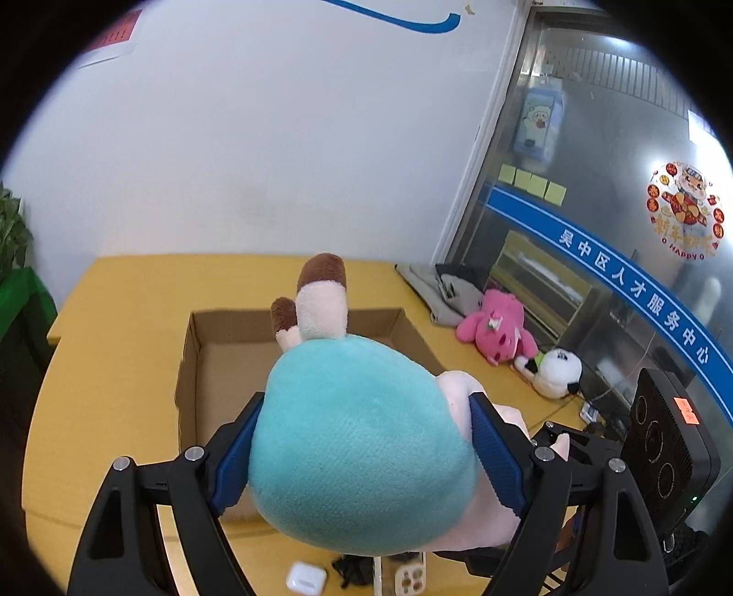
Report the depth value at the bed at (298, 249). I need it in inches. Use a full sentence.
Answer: I can't spot any bed.
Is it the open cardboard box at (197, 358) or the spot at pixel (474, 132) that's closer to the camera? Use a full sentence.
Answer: In this photo, of the open cardboard box at (197, 358) and the spot at pixel (474, 132), the one closer to the camera is the open cardboard box at (197, 358).
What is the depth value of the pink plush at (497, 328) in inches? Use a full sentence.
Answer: In camera coordinates, the pink plush at (497, 328) has a depth of 26.3 inches.
